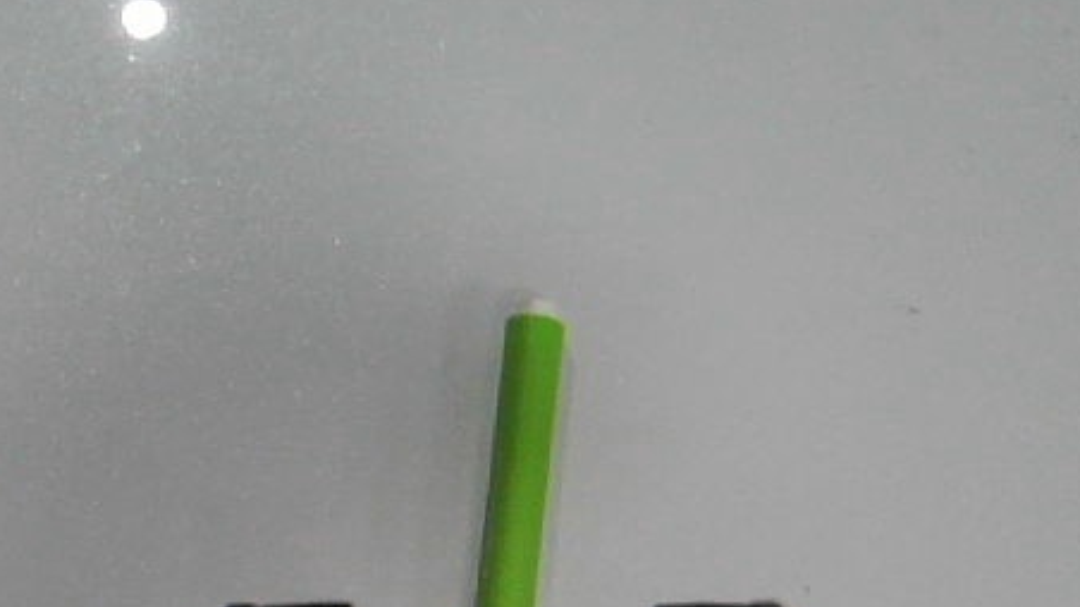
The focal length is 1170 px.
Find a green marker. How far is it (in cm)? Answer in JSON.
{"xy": [536, 333], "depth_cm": 31.4}
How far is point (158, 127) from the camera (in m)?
0.334
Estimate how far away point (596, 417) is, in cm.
32.5
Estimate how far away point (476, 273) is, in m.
0.331
